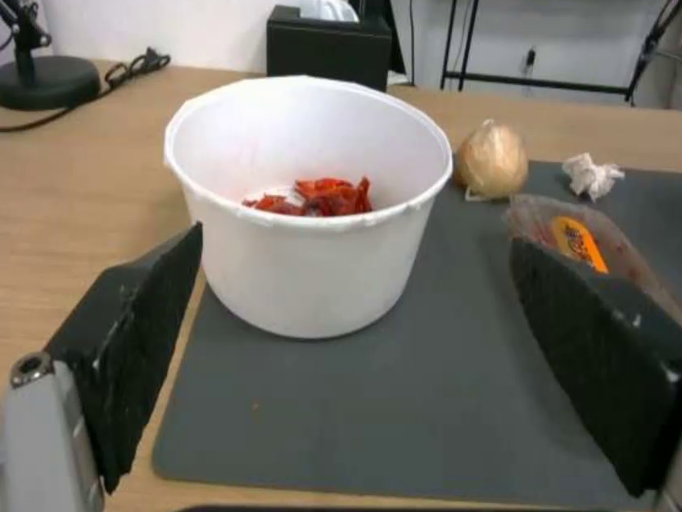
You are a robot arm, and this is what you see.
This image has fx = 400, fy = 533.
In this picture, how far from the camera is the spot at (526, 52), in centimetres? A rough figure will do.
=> 297 centimetres or so.
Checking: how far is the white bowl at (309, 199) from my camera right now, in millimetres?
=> 399 millimetres, roughly.
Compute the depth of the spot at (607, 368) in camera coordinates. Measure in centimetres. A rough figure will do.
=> It's 9 centimetres away.
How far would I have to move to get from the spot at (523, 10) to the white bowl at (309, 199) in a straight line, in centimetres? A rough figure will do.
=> Approximately 306 centimetres.
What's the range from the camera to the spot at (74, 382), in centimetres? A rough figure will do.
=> I'd estimate 7 centimetres.
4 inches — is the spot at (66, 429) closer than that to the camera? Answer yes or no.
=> yes
